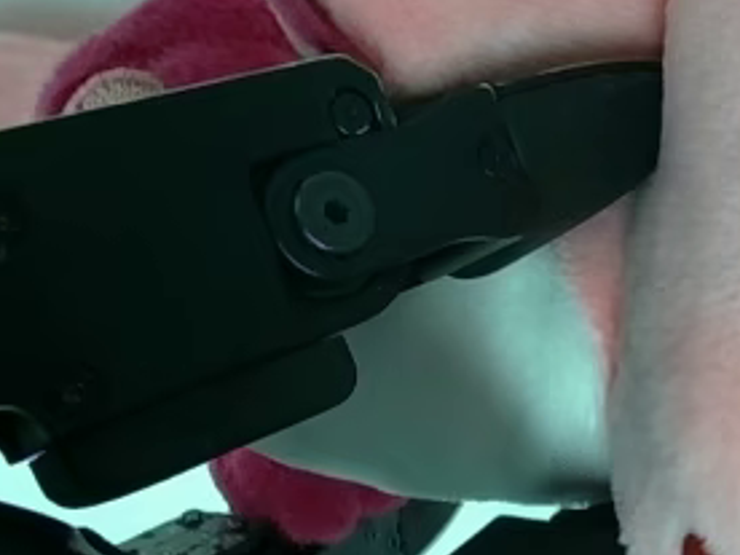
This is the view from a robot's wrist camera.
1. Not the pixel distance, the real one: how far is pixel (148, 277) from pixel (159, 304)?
It comes to 0.002 m.
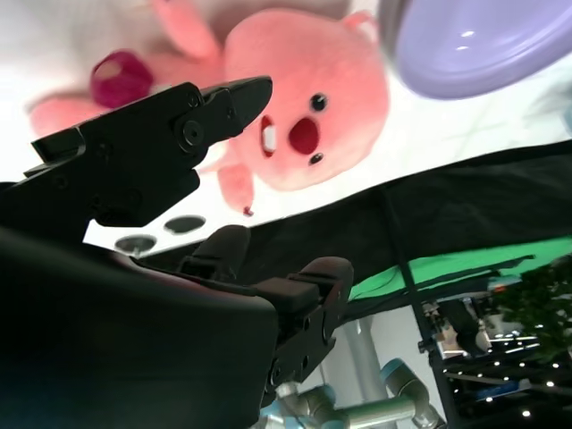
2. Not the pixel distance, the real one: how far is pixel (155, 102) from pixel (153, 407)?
It comes to 0.067 m.
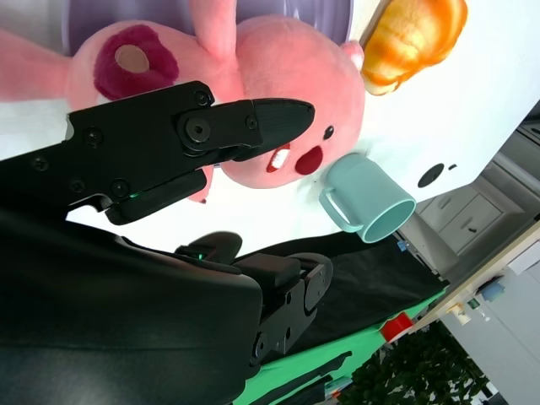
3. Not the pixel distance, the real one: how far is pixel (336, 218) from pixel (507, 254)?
It comes to 1.601 m.
